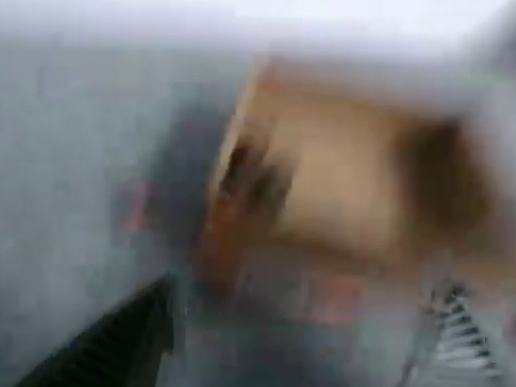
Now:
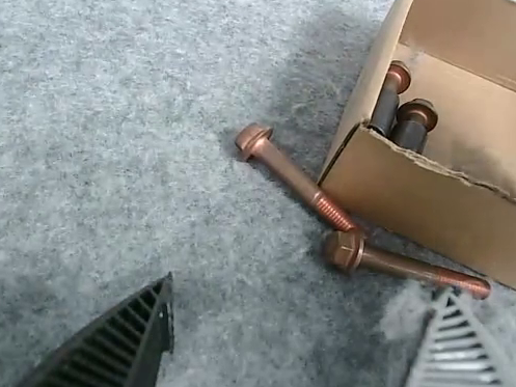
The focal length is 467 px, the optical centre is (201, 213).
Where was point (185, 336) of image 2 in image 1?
out of view
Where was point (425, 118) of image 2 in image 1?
moved
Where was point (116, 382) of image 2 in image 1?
on the gripper
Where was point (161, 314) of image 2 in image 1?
on the gripper
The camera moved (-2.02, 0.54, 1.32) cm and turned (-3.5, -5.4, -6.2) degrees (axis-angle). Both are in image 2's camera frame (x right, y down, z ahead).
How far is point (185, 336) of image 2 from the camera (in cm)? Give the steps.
Match in image 1: out of view, so can't triangulate
Depth by eye ≈ 16.8 cm
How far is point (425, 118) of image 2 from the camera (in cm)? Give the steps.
Match in image 1: it moved, so can't triangulate
Depth by eye ≈ 23.8 cm
